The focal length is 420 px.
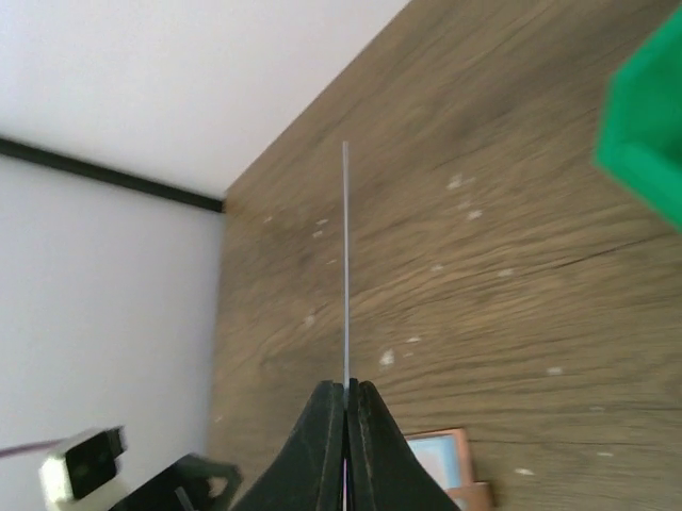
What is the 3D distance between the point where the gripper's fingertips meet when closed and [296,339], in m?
0.51

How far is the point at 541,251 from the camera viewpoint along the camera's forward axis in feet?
1.07

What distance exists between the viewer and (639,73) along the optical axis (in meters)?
0.22

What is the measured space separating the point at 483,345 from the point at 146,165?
2.544ft

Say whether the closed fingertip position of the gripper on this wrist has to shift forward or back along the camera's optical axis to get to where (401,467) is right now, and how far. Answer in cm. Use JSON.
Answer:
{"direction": "back", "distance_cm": 3.7}

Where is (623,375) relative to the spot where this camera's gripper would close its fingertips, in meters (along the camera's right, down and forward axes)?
(0.182, 0.043, 0.170)

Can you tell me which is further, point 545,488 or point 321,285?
point 321,285

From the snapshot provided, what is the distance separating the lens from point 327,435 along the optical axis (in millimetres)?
69

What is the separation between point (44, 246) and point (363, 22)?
685 millimetres

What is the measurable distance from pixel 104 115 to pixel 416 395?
68.7 cm

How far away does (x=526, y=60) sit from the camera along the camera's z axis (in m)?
0.37

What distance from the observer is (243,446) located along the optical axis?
0.65m

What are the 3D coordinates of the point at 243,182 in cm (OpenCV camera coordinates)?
(-20.3, -15.5, 88.3)

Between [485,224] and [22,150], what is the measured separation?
33.11 inches

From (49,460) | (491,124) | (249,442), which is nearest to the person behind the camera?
(49,460)

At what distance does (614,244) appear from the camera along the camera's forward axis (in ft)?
0.94

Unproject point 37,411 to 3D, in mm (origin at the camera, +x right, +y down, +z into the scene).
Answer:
(-500, 259, 683)

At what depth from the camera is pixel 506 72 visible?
1.271 ft

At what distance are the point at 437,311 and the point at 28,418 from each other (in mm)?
696

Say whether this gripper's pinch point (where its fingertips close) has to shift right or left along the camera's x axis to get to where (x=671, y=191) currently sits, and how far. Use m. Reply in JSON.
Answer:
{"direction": "right", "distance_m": 0.183}

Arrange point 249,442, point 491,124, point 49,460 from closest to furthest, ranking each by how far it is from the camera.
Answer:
1. point 49,460
2. point 491,124
3. point 249,442

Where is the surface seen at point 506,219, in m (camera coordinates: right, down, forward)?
(0.144, -0.031, 0.356)

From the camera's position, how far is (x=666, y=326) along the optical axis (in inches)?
9.95

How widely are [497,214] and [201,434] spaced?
28.85 inches

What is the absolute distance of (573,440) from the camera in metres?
0.28

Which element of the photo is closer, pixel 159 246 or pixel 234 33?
pixel 234 33
